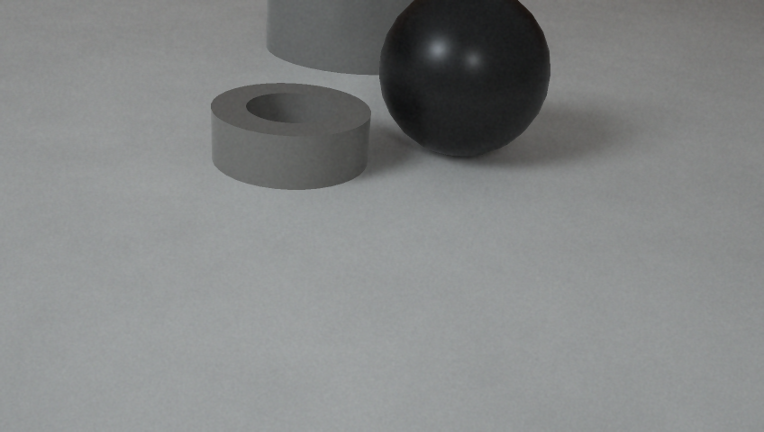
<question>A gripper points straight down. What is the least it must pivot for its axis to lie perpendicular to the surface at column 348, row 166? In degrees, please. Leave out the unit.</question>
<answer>90</answer>
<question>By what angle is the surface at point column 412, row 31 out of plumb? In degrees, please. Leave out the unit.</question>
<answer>30</answer>
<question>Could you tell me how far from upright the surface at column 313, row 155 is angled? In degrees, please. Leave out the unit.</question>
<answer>0</answer>
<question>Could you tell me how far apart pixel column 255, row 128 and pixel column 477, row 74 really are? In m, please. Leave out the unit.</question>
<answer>0.075</answer>
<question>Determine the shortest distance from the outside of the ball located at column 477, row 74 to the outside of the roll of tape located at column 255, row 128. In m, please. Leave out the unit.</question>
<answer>0.007</answer>
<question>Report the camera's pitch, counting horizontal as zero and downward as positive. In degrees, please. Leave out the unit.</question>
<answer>27</answer>
